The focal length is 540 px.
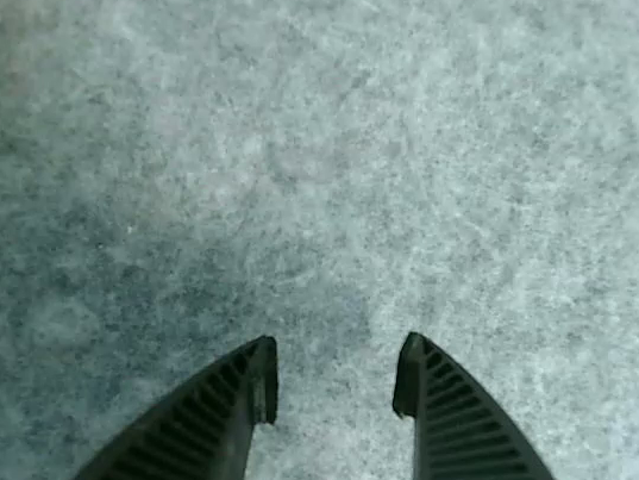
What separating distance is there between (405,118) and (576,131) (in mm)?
52

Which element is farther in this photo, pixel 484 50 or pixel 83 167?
pixel 484 50

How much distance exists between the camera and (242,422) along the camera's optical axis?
10.0cm

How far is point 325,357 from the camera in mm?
137

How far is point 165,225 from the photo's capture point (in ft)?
0.441

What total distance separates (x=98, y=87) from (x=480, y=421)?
0.117 metres

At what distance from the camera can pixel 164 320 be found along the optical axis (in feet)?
0.432

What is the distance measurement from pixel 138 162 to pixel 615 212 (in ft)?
0.436

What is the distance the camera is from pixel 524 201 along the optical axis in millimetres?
152

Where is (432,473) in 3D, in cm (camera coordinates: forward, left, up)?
(8.4, -1.8, -3.7)

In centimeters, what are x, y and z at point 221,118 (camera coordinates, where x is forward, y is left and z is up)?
(14.0, 2.5, 3.2)

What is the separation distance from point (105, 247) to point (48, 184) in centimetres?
2.0

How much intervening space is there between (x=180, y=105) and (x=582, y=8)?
4.84 inches

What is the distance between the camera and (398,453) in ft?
0.450

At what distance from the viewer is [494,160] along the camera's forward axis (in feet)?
0.498

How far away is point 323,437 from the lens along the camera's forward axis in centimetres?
13.4

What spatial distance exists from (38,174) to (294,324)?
0.238 ft

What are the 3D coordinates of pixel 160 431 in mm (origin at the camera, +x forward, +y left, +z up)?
(91, 27, -33)

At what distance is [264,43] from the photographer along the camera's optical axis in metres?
0.145

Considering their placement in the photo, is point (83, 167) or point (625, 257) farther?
point (625, 257)

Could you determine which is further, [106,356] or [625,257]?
[625,257]
